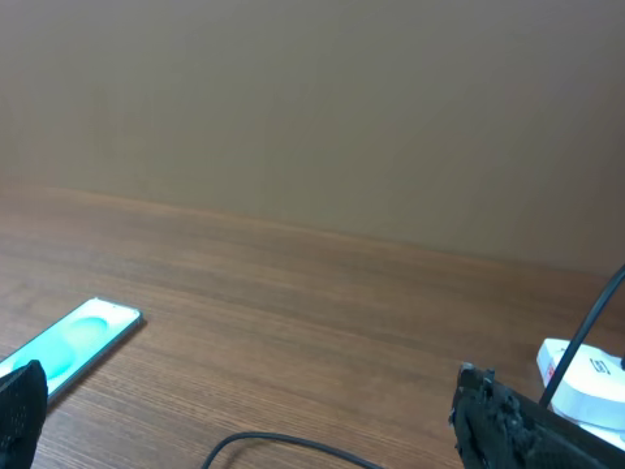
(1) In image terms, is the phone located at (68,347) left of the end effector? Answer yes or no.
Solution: Yes
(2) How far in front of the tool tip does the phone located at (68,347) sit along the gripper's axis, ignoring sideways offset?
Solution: 22.1 centimeters or so.
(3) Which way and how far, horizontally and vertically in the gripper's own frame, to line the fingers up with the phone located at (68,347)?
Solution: You'd move 16.2 centimeters to the left and 17.3 centimeters down.
